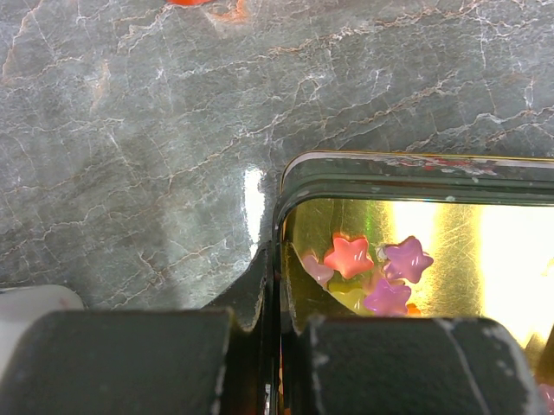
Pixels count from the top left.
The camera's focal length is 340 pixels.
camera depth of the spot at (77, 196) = 18.5 centimetres
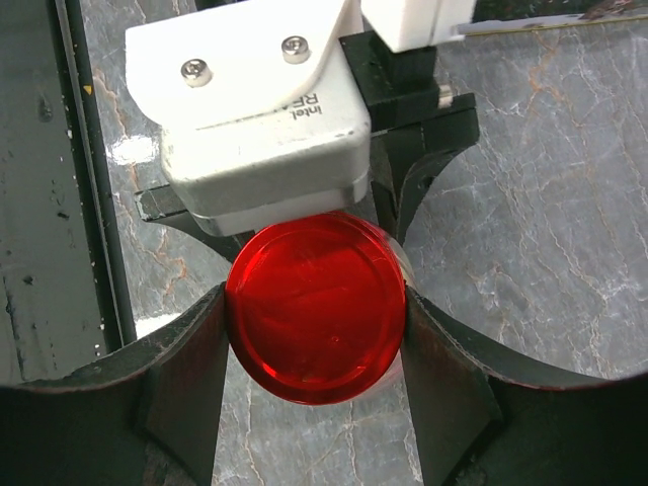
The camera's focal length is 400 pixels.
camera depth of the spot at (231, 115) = 7.6 centimetres
